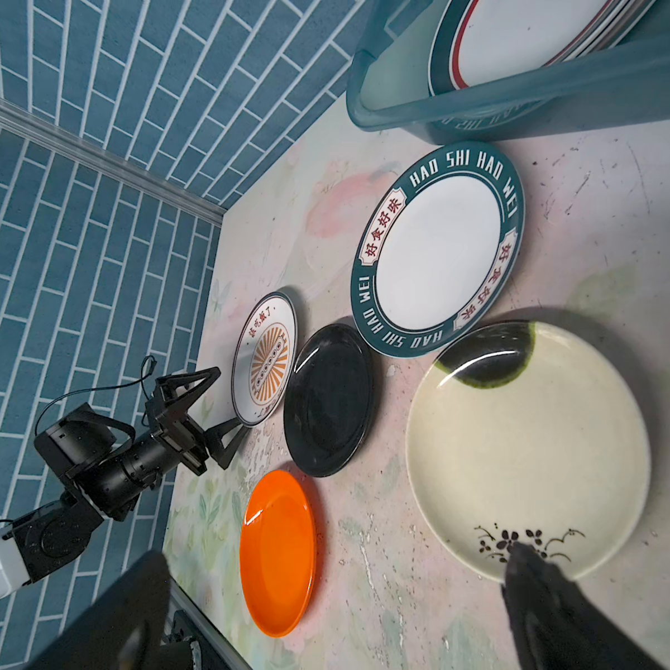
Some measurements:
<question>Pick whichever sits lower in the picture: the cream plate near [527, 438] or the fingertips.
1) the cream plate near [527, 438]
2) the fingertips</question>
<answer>2</answer>
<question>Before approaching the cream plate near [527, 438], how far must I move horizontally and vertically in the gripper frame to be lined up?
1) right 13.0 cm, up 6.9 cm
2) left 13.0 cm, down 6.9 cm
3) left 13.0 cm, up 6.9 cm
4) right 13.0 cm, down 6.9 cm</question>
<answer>4</answer>
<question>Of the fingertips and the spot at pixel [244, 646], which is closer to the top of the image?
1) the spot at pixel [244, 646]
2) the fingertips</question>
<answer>2</answer>
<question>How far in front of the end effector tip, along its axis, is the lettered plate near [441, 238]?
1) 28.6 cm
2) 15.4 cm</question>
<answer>1</answer>
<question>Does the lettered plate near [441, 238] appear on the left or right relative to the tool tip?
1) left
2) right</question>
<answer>2</answer>
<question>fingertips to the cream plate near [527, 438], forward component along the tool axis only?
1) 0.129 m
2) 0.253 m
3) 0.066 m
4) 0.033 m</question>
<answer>1</answer>
